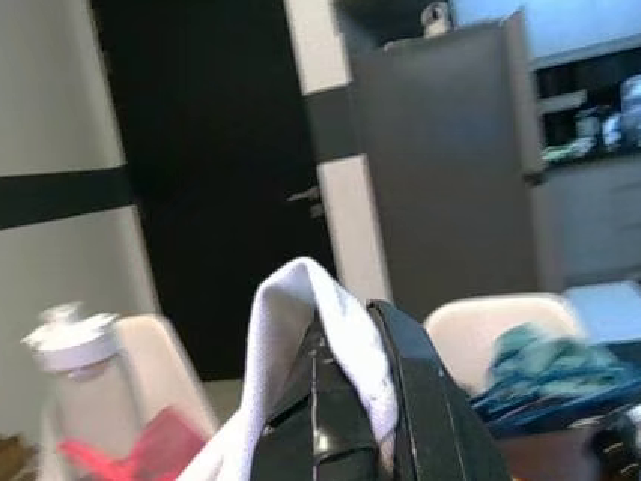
Please report the distance between the lens and the spot at x=155, y=340. -> 1.220 meters
Is the spot at x=554, y=346 nearer to the camera than the spot at x=428, y=353, or the other way round? -> the spot at x=428, y=353
Would the spot at x=467, y=426 be farther from the viewpoint than the spot at x=554, y=329? Write 1 for yes and 0 for no. -> 0
Find the depth of the spot at x=325, y=415. -> 0.073 meters
I need the actual distance from the spot at x=300, y=359 to the spot at x=554, y=346, not the on-screen one. -> 0.871 meters
Distance of the spot at x=428, y=353 relative to the spot at x=325, y=415? -> 0.018 meters
How far does the spot at x=155, y=340 sit from the spot at x=467, y=426? -> 1.214 meters
